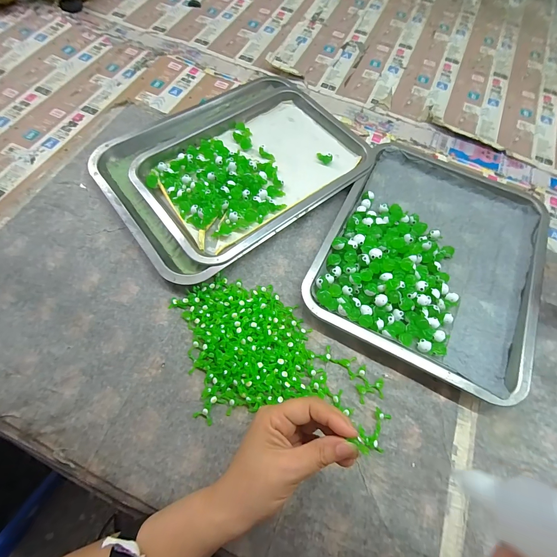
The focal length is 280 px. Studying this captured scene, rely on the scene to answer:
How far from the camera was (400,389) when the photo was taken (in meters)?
0.304

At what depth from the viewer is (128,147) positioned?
400mm

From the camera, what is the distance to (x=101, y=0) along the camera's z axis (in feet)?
1.859

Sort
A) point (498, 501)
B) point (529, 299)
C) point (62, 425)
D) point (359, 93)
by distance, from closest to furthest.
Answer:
point (498, 501) → point (62, 425) → point (529, 299) → point (359, 93)

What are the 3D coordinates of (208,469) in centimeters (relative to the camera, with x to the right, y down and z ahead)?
(-6.7, 18.3, 26.4)

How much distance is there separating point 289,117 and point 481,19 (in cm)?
53.8

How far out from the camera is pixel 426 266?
35.8 centimetres

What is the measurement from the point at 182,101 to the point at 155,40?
179 millimetres

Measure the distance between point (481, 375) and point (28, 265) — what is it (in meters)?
0.544

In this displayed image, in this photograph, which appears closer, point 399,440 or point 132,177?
point 399,440

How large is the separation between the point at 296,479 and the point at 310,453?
0.020 meters

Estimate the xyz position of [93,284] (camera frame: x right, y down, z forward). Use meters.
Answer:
(-0.222, 0.008, 0.330)

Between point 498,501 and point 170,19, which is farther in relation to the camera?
point 170,19

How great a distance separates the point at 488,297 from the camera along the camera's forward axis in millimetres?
349

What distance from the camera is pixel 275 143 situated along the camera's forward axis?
433mm

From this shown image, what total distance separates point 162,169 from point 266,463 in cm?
37.8

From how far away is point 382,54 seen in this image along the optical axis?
0.542 metres

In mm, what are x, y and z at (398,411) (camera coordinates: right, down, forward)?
(128, 143, 295)

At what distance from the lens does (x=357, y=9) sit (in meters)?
0.598

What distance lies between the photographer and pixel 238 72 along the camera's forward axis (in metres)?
0.503

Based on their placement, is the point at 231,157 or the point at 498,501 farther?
the point at 231,157

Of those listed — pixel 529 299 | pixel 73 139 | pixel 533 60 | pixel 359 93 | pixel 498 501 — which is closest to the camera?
pixel 498 501

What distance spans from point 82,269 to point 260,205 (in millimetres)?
236
